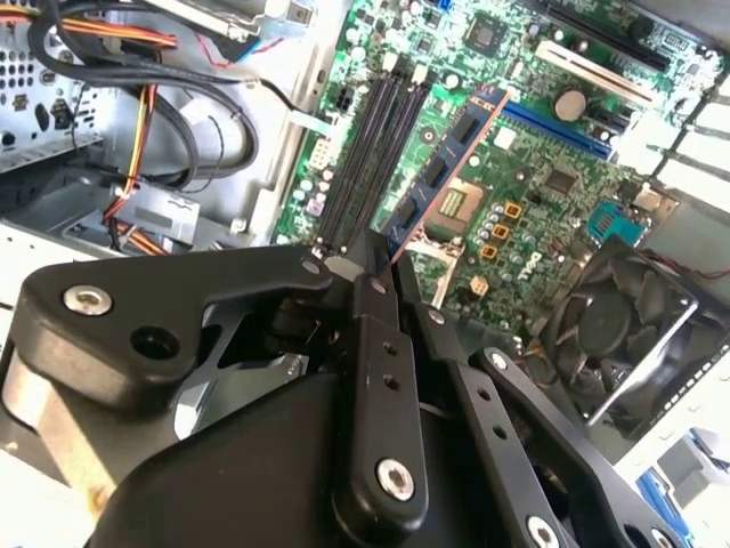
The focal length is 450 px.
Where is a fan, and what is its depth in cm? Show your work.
Position in the image: (622, 325)
Opposite edges: (576, 403), (676, 276)
Apparent size = √((676 - 576)² + (403 - 276)²) = 162 px
Real size ≈ 9.3 cm
Depth = focal length · real size / apparent size = 450 · 9.3 / 162 = 25.8 cm
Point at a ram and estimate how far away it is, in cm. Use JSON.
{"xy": [447, 166], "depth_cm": 14.6}
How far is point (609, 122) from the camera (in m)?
0.306
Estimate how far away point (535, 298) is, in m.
0.379
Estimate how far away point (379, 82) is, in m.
0.301
